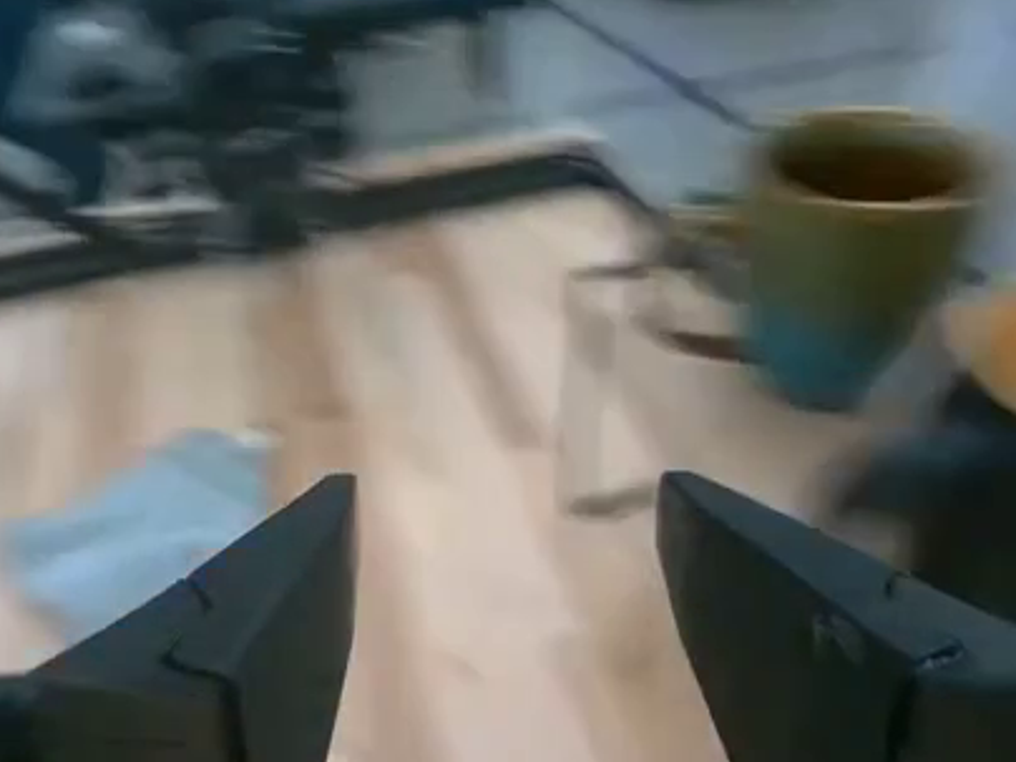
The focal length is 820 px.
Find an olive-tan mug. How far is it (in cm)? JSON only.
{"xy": [858, 232], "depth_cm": 29.9}
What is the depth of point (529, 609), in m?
0.478
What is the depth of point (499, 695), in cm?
43.8
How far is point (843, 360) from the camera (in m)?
0.336
